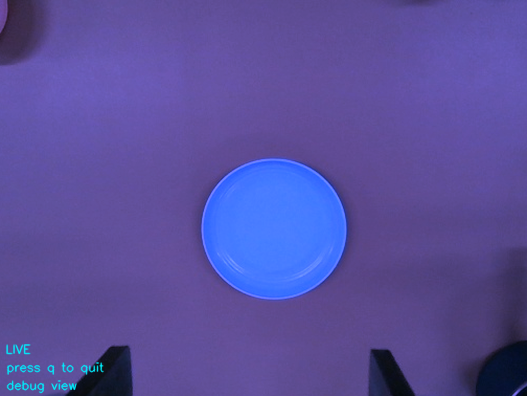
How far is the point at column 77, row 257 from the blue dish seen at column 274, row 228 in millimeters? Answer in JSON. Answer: {"result_mm": 297}
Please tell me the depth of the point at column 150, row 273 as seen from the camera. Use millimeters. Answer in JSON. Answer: {"result_mm": 603}
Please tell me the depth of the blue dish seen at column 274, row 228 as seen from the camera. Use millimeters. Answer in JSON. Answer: {"result_mm": 572}
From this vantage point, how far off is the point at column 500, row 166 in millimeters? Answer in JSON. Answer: {"result_mm": 547}
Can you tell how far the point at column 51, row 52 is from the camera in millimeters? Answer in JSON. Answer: {"result_mm": 557}
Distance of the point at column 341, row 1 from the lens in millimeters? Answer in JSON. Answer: {"result_mm": 524}
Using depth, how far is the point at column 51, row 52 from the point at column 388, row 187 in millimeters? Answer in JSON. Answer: {"result_mm": 492}
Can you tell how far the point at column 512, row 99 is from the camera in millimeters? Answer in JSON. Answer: {"result_mm": 531}
